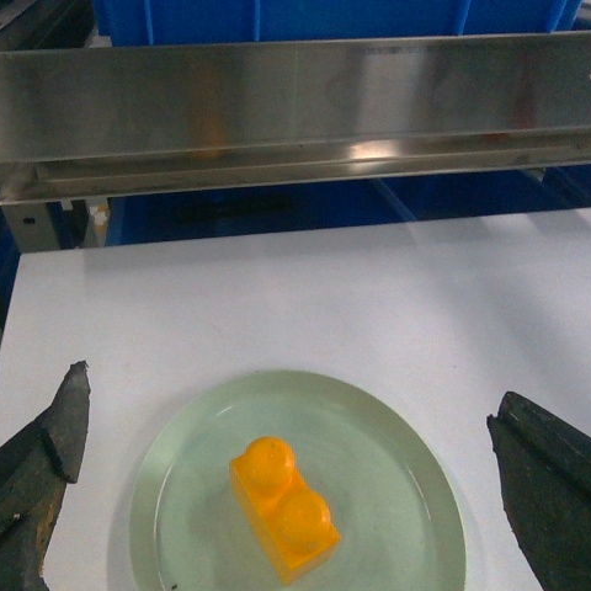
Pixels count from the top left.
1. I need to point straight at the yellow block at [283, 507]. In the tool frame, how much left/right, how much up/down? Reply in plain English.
Shift 1.1 cm to the right and 13.2 cm down.
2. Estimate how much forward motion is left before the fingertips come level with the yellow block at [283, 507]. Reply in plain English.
That'd be 7.9 cm.
